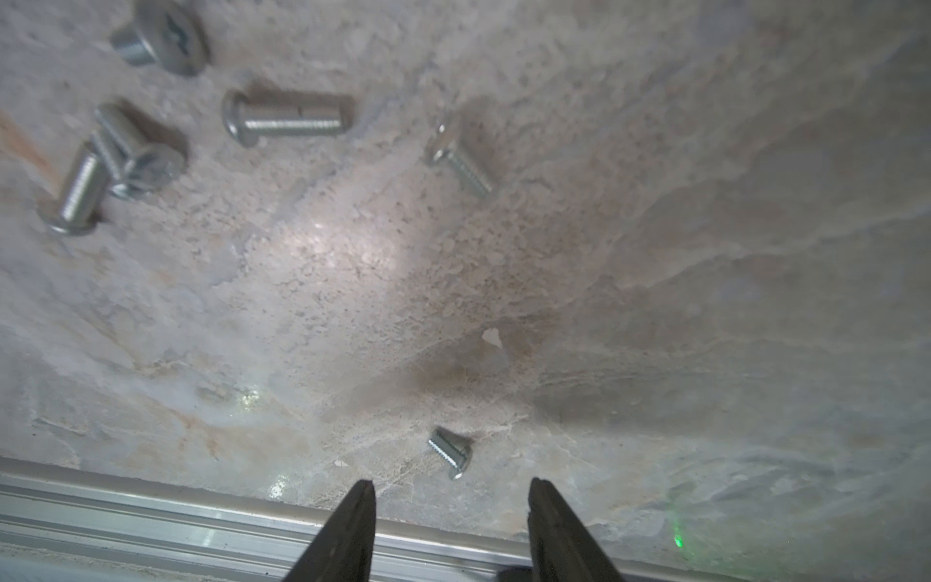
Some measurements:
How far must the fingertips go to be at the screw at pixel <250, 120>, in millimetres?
101 millimeters
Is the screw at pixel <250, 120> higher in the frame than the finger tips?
yes
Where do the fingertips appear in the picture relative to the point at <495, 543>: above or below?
above
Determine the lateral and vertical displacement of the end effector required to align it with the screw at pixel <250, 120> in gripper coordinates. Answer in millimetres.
left: 43 millimeters, then up: 90 millimeters
